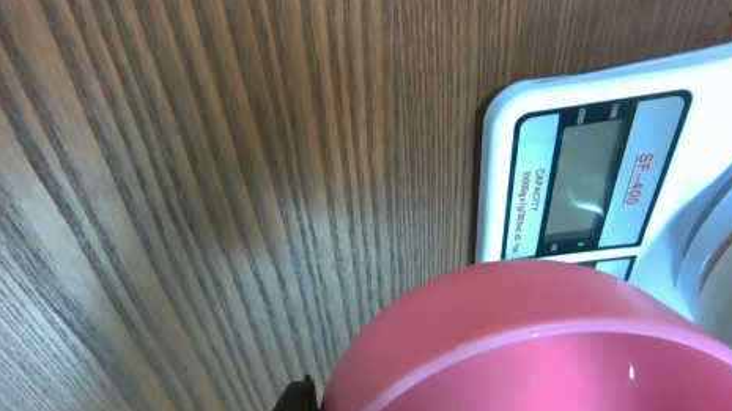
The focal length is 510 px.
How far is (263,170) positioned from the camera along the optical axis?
180mm

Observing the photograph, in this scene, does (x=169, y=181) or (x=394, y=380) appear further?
(x=169, y=181)

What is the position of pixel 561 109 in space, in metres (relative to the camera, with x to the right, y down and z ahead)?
(0.062, -0.030, 0.168)

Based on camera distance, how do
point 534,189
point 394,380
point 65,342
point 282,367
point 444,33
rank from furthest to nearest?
point 282,367
point 65,342
point 534,189
point 444,33
point 394,380

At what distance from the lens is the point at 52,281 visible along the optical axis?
7.45 inches

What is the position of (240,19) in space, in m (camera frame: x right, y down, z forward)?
(-0.037, -0.054, 0.149)

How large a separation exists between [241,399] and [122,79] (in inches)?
6.97

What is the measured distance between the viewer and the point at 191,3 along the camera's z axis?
14.3cm

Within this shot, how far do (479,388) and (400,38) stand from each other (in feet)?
0.353

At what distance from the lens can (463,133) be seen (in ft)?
0.617

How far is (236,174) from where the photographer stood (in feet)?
0.586

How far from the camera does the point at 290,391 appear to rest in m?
0.087

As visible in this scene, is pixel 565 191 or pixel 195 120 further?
pixel 565 191

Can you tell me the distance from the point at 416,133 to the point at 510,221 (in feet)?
0.163

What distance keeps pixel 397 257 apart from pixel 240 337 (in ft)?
0.269

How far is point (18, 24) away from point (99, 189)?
0.187ft

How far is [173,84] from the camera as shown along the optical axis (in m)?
0.155

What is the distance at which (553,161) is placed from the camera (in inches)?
7.11

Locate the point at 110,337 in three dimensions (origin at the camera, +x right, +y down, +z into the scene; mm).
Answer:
(-112, 58, 214)

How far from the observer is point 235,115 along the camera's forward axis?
0.165m

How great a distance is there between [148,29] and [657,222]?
0.192 meters

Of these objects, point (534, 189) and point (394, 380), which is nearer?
point (394, 380)

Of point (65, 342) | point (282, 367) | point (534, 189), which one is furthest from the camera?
point (282, 367)
